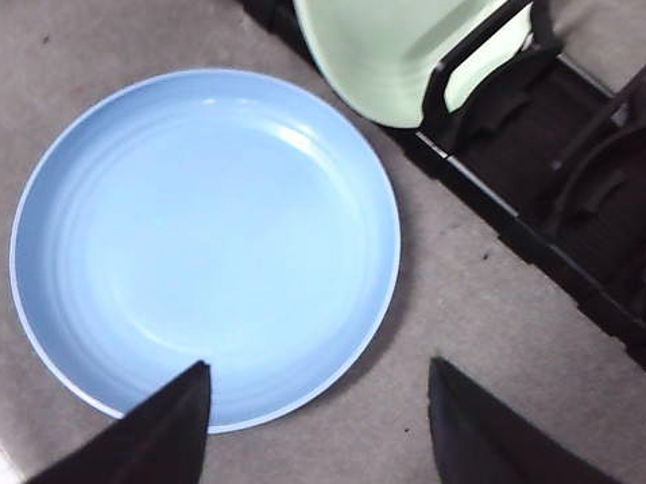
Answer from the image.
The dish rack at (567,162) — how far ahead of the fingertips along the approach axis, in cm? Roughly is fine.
about 18 centimeters

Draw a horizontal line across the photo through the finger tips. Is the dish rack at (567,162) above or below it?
above

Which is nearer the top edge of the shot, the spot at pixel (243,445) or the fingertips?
the fingertips

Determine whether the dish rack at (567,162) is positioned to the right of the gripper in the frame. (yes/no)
yes

